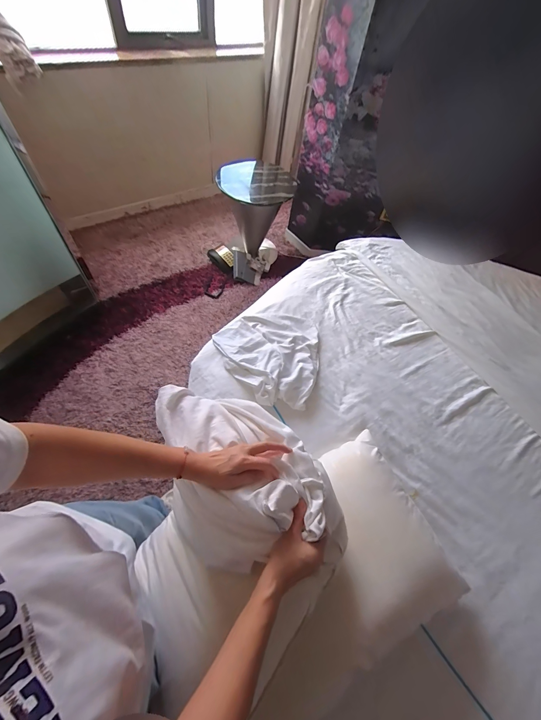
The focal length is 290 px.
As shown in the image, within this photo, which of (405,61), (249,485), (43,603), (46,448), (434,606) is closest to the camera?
(43,603)

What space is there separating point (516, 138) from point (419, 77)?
51.8 centimetres

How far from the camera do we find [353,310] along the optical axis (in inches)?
48.50

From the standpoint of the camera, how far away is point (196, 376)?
41.11 inches

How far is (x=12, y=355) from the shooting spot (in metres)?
1.393

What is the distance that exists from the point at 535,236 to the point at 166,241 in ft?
7.135

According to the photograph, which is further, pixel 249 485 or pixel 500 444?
pixel 500 444

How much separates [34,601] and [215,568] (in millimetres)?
359

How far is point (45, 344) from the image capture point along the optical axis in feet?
4.823

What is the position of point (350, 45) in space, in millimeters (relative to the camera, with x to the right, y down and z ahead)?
(343, -1347, 1234)

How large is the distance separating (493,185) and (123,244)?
2236 mm

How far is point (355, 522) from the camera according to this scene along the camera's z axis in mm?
714

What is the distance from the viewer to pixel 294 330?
113.5cm

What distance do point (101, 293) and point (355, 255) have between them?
1505 mm

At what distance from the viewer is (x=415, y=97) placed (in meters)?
1.327

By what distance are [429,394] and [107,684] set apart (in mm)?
1082

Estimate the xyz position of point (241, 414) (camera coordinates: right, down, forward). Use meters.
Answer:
(-0.063, 0.116, 0.616)

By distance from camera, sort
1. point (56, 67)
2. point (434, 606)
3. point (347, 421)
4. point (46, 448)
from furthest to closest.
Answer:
point (56, 67) → point (347, 421) → point (434, 606) → point (46, 448)

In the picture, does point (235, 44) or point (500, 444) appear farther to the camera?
point (235, 44)

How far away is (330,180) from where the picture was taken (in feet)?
5.517

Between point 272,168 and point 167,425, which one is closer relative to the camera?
point 167,425

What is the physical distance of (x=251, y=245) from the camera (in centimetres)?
202.1

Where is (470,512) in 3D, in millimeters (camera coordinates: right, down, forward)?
(586, 448, 844)
